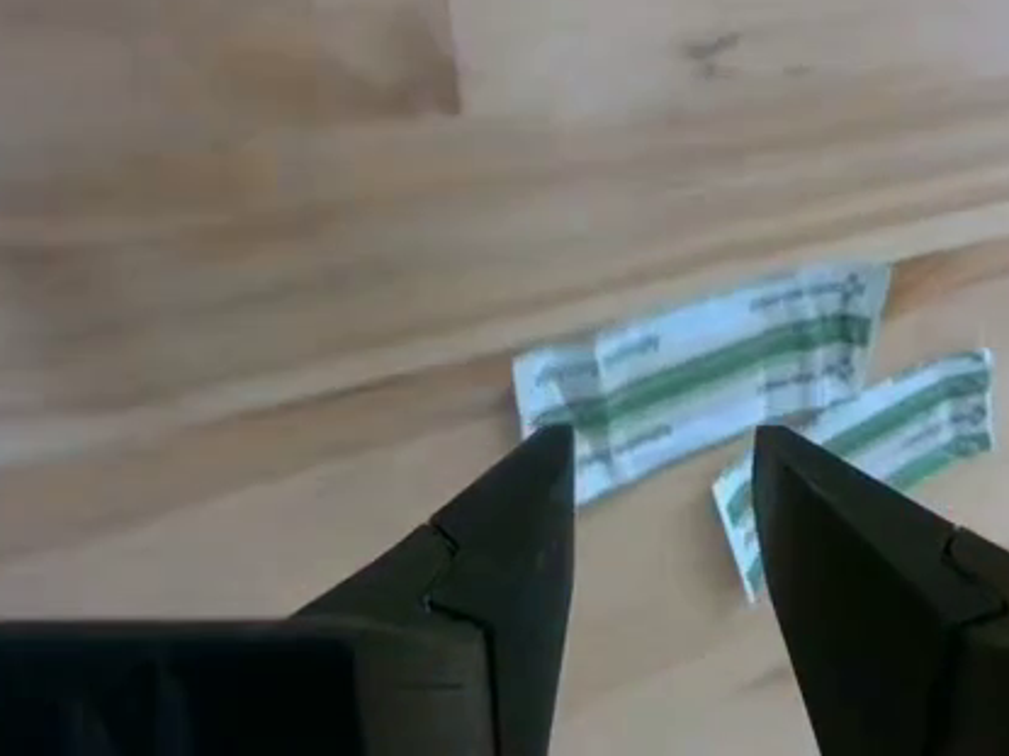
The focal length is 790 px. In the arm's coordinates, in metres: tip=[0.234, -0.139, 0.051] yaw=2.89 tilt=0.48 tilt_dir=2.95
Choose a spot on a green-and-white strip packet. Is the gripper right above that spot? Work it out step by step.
Green-and-white strip packet: pixel (747, 358)
Going straight down, the gripper lands at: (528, 351)
Error right in the picture ≈ 0.051 m
Error up in the picture ≈ -0.009 m
Picture right, in the arm's axes = (cos(yaw), sin(yaw)) = (cos(2.89), sin(2.89)) = (-0.969, 0.249)
Picture up, in the arm's axes = (-sin(yaw), cos(yaw)) = (-0.249, -0.969)
Move = error right · picture right + error up · picture up = 0.051 · (-0.969, 0.249) + (-0.009) · (-0.249, -0.969) = (-0.047, 0.021) m
New position = tip + move = (0.234, -0.139) + (-0.047, 0.021) = (0.187, -0.118) m
Length of the move = √((-0.047)² + 0.021²) = 0.051 m
Lined up (within 0.02 m)? 0.051 ≥ 0.02, so no
